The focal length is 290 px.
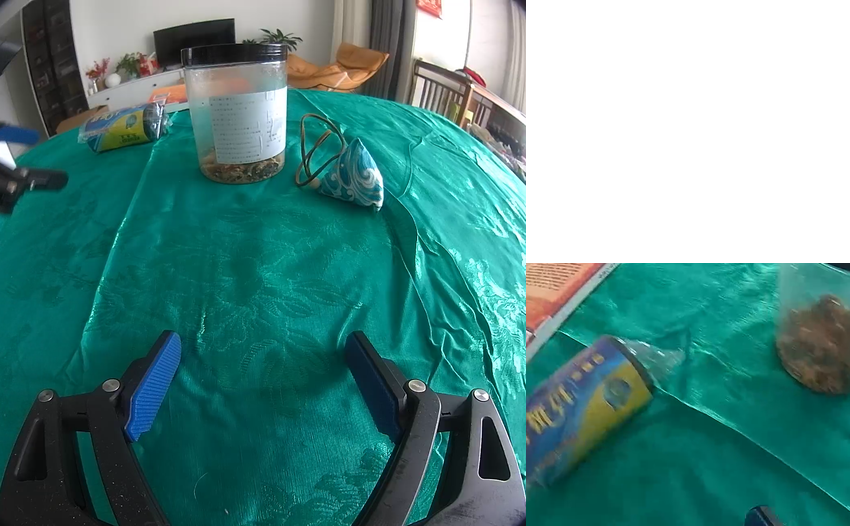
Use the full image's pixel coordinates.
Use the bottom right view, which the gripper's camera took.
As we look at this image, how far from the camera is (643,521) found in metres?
0.17

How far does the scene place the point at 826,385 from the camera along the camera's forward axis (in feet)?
0.65

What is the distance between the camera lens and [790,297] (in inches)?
6.65

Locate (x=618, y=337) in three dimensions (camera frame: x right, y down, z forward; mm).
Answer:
(-62, -54, 262)

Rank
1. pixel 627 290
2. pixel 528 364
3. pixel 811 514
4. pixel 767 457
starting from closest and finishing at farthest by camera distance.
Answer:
pixel 811 514, pixel 767 457, pixel 528 364, pixel 627 290

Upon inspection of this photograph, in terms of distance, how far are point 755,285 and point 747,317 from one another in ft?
0.15

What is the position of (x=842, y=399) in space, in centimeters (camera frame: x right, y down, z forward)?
(11.6, 0.1, 19.7)

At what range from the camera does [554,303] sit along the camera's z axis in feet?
0.92

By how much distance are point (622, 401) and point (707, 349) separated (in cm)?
9.1

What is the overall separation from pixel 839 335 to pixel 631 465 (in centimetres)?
16.0

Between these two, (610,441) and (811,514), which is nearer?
(811,514)

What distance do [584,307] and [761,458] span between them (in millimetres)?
238

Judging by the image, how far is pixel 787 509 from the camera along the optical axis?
0.541 feet

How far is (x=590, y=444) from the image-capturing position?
179mm

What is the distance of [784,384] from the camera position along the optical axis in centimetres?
21.0

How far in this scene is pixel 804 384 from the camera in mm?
208
